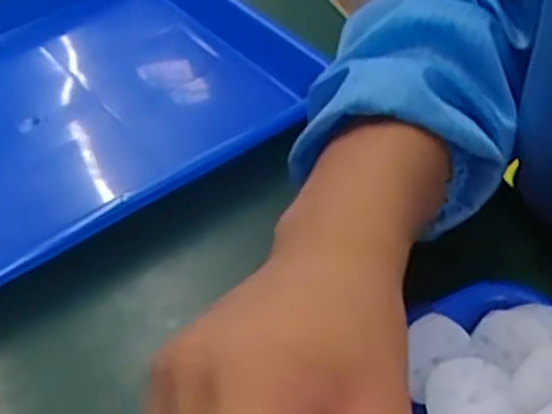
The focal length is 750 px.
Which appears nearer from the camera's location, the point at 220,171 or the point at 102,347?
the point at 102,347

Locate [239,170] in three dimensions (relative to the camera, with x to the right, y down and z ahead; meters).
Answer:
(-0.022, -0.021, 0.439)

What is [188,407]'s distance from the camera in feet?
0.766

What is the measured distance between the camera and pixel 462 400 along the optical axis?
1.042 ft

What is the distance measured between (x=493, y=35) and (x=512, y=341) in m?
0.142

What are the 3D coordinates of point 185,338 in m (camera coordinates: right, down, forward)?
(-0.031, 0.045, 0.254)

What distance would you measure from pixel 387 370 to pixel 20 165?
0.292m

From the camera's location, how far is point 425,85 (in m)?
0.339

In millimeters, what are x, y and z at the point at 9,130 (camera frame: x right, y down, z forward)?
(-173, -50, 477)

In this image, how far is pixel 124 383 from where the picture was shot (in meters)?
0.347

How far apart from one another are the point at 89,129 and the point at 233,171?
0.322 feet

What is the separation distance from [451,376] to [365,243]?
7.8cm

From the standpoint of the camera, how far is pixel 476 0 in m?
0.377

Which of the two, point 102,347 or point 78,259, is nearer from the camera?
point 102,347

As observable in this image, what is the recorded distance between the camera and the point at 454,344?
0.334 metres

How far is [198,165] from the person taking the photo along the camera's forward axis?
16.41 inches

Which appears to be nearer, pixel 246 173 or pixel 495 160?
pixel 495 160

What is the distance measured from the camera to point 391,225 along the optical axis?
298 mm

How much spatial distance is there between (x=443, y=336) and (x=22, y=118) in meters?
0.297

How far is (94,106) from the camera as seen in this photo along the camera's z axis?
0.476 meters

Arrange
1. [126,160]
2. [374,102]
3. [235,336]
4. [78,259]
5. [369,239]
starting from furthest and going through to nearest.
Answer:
[126,160]
[78,259]
[374,102]
[369,239]
[235,336]

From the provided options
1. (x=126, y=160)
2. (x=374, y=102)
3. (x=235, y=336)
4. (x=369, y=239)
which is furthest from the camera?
(x=126, y=160)

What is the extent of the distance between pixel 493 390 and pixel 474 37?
6.45 inches
